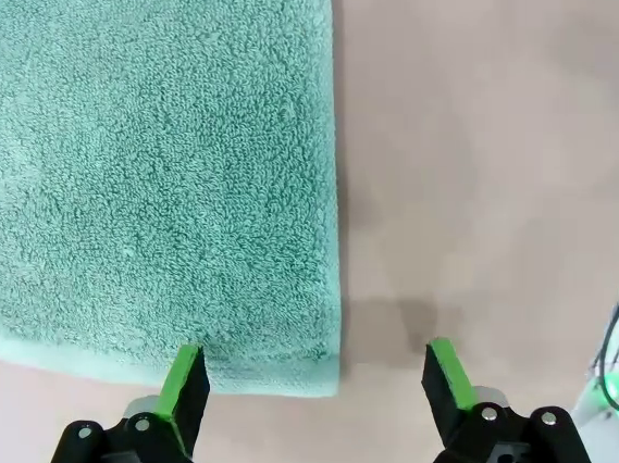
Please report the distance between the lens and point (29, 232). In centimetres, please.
roughly 14.1cm
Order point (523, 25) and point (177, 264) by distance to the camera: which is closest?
point (523, 25)
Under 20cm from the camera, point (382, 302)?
yep
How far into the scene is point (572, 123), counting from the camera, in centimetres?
roughly 11.4cm
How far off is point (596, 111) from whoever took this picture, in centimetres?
roughly 11.1cm
